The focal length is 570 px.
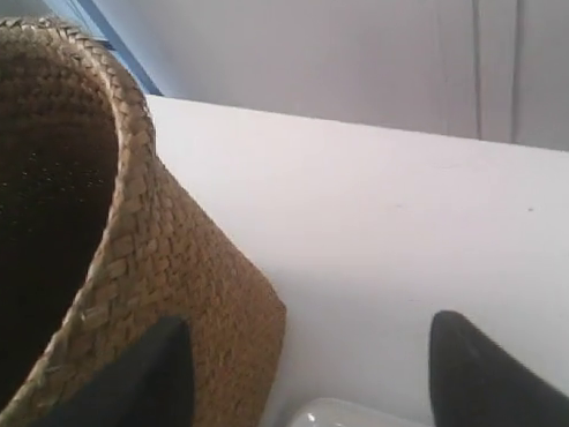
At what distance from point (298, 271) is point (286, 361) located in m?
0.07

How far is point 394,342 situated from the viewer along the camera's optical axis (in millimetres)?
383

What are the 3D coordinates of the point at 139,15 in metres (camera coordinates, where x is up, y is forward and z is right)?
(0.431, 1.252, -0.316)

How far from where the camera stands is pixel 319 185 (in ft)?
1.53

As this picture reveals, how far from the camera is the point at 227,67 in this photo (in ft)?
4.21

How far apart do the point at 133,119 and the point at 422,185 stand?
268 millimetres

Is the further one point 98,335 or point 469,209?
point 469,209

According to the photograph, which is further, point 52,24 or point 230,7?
point 230,7

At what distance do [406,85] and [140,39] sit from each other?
26.21 inches

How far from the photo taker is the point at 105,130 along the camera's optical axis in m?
0.33

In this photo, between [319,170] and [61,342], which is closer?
[61,342]

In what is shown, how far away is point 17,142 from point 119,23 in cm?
106.6

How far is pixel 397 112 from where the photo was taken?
1.15 metres

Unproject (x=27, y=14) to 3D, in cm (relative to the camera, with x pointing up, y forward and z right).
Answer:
(39.3, 114.4, -50.7)

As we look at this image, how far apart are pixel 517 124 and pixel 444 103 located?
133 mm

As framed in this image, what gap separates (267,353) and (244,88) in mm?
1044

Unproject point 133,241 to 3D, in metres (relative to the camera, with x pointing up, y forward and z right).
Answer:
(-0.010, 0.198, -0.052)

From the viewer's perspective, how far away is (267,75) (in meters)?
1.24

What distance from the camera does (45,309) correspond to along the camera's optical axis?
43.6 centimetres

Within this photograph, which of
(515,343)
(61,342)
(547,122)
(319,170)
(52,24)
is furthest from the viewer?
(547,122)

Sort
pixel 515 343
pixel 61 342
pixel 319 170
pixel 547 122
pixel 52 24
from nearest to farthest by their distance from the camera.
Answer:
pixel 61 342 → pixel 52 24 → pixel 515 343 → pixel 319 170 → pixel 547 122

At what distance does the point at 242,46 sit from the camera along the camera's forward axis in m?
1.18

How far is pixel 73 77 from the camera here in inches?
11.89
